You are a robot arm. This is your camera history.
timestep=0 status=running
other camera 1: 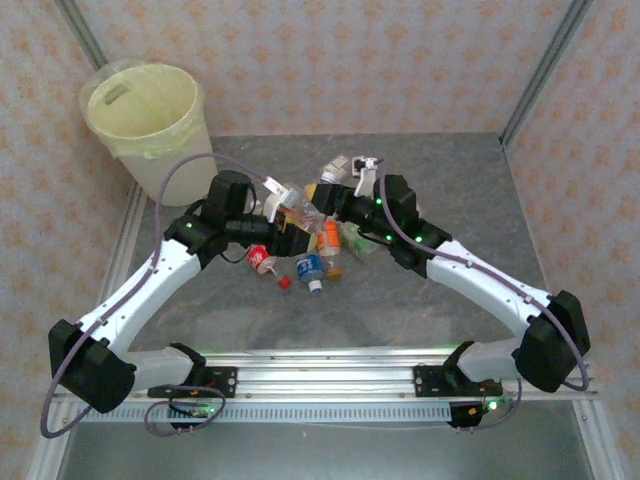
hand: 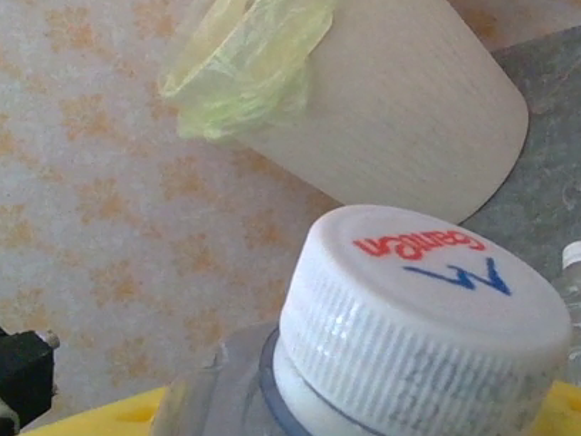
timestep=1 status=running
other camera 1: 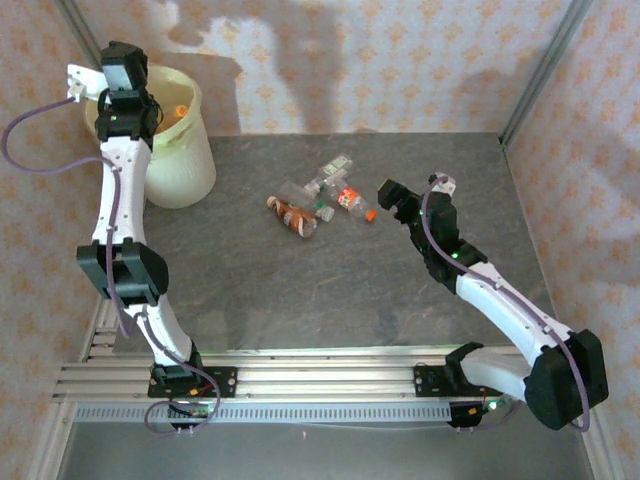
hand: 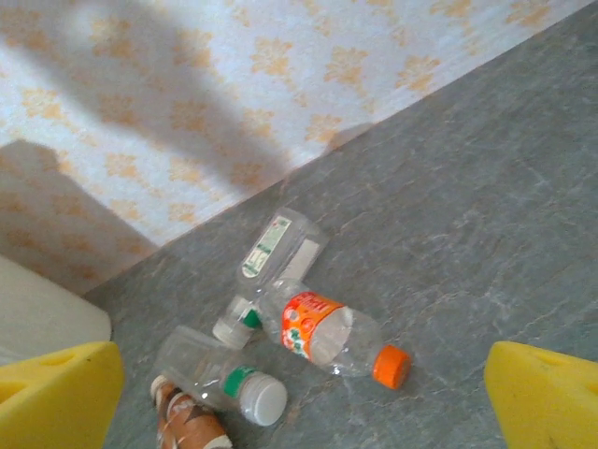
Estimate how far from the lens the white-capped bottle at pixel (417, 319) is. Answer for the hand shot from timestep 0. around 5.4 cm
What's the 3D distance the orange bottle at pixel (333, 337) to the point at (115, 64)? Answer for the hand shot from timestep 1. around 41.1 cm
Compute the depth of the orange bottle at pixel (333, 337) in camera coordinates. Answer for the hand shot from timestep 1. around 30.7 cm
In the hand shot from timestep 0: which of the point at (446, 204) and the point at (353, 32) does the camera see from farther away the point at (446, 204)
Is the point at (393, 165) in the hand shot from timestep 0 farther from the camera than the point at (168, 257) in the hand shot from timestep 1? no
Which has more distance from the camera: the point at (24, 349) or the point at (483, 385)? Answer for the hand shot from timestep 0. the point at (24, 349)
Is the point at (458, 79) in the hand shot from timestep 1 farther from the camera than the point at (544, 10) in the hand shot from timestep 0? no
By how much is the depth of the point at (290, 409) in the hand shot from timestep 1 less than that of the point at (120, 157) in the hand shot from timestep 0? 31.3 cm
